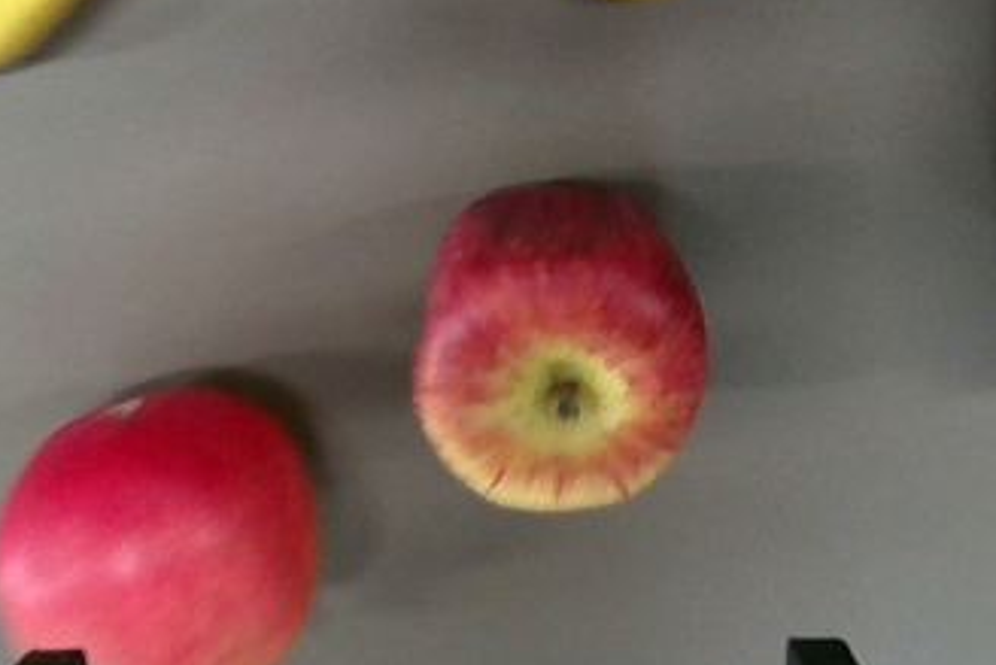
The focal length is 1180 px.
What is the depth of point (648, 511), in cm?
33.6
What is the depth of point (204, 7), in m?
0.277
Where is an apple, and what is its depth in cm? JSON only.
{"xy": [563, 344], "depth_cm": 24.7}
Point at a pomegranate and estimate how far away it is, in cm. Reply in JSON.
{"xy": [159, 545], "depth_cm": 26.7}
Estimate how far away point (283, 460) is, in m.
0.298
